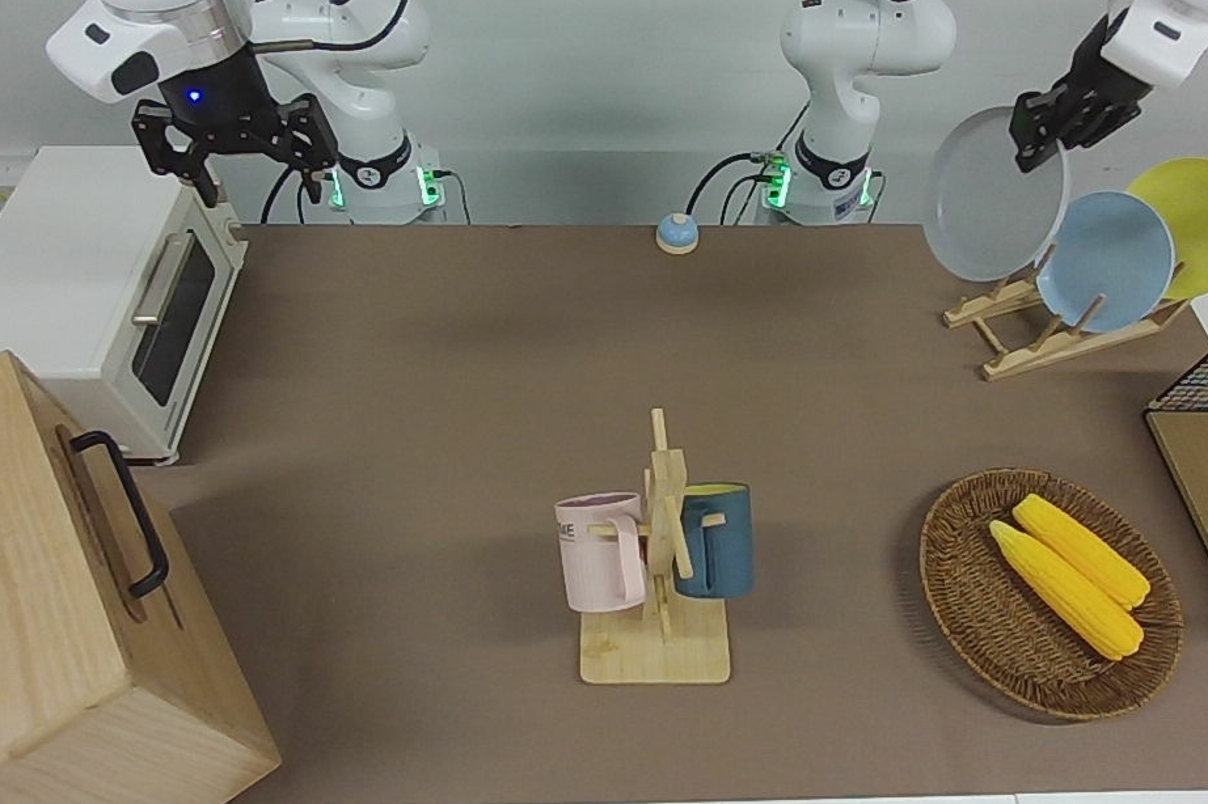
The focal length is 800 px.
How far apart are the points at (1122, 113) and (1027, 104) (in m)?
0.11
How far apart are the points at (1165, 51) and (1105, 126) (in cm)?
16.9
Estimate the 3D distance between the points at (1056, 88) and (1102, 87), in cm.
4.3
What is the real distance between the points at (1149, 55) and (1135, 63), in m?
0.01
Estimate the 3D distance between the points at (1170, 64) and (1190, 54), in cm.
2.0
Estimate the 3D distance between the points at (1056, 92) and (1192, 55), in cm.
12.4
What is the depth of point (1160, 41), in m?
0.63
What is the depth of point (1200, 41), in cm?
63.5
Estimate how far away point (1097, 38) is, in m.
0.70
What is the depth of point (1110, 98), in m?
0.72
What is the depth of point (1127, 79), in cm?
69.6
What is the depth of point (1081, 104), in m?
0.75
